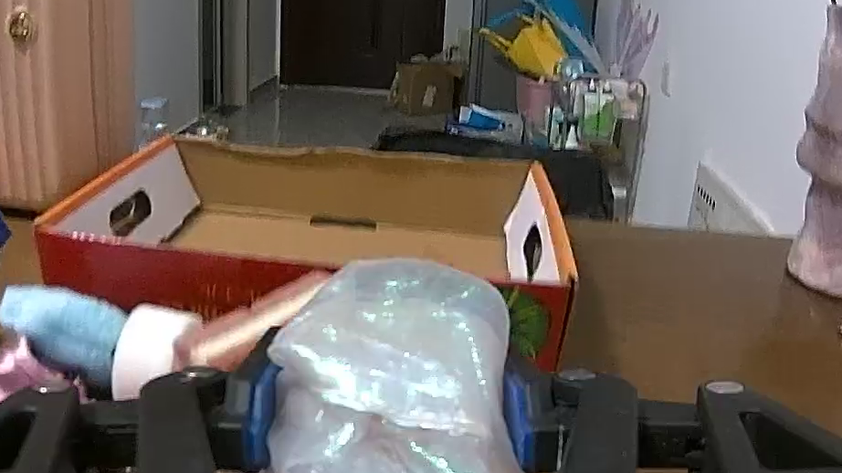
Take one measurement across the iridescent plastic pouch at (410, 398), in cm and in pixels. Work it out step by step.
True size: about 3.7 cm
Edges: (276, 397), (503, 399)
Size in the image = sqrt((503 - 276)^2 + (399 - 397)^2) = 227 px
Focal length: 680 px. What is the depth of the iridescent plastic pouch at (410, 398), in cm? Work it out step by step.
Distance = focal length * true size / size in the image = 680 * 3.7 / 227 = 11.1 cm
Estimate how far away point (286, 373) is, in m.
0.109
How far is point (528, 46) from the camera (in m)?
2.605
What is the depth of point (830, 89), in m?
0.467
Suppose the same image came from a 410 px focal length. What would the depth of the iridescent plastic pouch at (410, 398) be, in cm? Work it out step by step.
Distance = focal length * true size / size in the image = 410 * 3.7 / 227 = 6.7 cm
